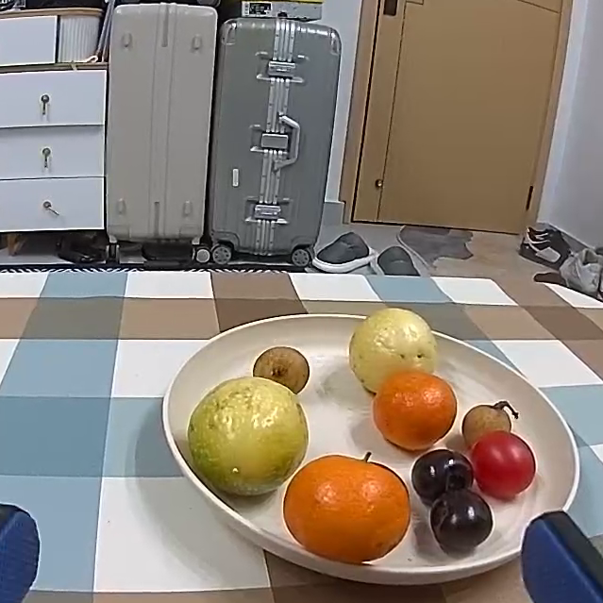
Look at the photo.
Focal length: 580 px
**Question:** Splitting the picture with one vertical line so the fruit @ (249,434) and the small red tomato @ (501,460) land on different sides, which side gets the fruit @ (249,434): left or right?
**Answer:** left

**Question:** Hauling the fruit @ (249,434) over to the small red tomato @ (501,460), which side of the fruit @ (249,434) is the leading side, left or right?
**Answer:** right

